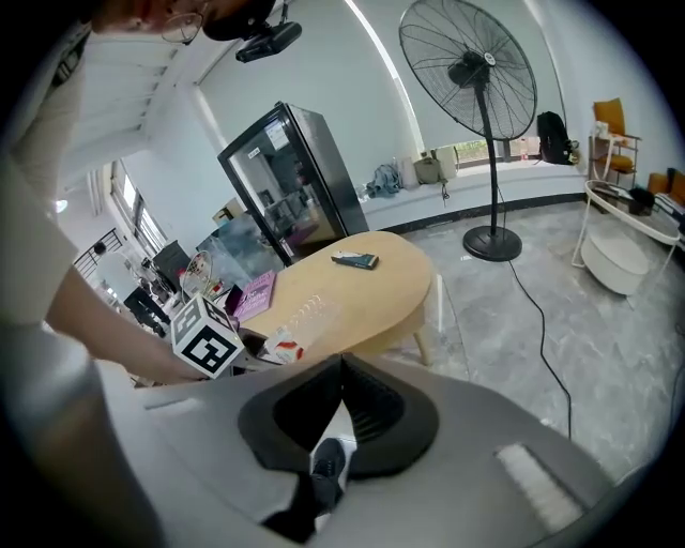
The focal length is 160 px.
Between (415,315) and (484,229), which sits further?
(484,229)

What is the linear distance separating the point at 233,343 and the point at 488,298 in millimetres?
993

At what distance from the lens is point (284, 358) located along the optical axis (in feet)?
0.83

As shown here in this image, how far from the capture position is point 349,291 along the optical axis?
42.7 cm

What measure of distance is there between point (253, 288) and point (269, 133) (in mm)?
629

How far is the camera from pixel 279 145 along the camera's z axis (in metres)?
0.50

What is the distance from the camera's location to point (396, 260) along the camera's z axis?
0.44 metres

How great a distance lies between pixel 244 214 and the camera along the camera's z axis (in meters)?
1.50

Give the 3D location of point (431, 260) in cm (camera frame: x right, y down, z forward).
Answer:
(62.3, -9.8, 101.5)

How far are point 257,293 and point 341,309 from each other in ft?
1.23

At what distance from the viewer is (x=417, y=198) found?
1.19m

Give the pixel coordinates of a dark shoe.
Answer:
(326, 467)

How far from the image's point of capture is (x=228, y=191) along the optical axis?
1.46 m

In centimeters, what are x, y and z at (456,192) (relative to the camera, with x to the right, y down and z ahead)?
(94.2, -67.3, 106.5)

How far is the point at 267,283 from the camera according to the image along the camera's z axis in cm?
61.8

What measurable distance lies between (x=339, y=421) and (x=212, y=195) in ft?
7.85

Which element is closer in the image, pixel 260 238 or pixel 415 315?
pixel 415 315

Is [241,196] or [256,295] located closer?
[256,295]
